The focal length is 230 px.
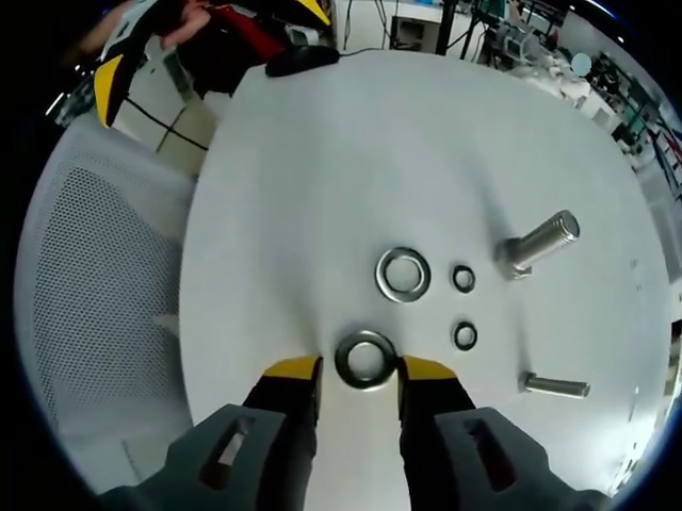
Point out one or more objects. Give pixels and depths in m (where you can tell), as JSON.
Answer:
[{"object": "large washer", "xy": [366, 359], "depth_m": 0.123}, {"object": "thin small bolt", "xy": [554, 384]}]

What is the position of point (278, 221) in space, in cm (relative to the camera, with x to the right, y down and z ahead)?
(-5.0, -2.8, 15.2)

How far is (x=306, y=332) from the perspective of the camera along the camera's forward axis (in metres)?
0.129

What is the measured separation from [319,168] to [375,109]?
99mm

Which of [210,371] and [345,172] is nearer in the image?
[210,371]

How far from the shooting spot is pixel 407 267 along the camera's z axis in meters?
0.140

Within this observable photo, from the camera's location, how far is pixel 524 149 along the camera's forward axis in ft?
0.586

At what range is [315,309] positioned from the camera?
133 mm

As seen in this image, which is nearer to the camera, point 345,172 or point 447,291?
point 447,291

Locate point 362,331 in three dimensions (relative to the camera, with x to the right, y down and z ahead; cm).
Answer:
(0.8, 4.1, 12.8)

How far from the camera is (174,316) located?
13.7 centimetres

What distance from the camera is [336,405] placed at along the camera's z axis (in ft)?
0.377

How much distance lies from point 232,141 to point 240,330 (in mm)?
184

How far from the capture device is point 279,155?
173 mm

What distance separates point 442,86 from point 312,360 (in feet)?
1.084

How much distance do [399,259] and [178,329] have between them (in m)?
0.172

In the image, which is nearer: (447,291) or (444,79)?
(447,291)

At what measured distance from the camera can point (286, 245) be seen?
0.482ft
